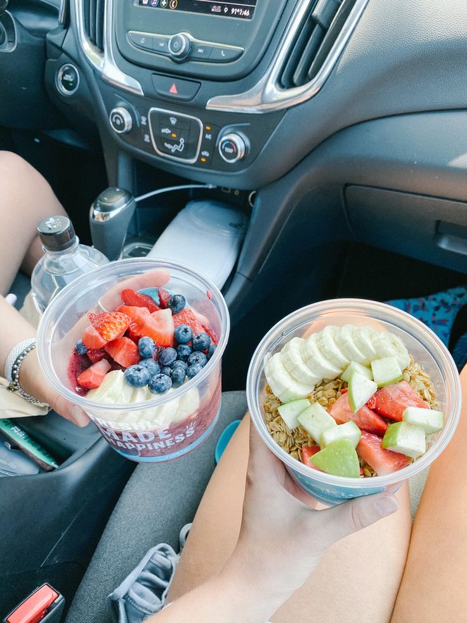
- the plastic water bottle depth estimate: 54.4 cm
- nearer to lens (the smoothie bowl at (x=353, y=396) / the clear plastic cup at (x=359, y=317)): The smoothie bowl
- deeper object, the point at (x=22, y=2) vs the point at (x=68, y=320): The point at (x=22, y=2)
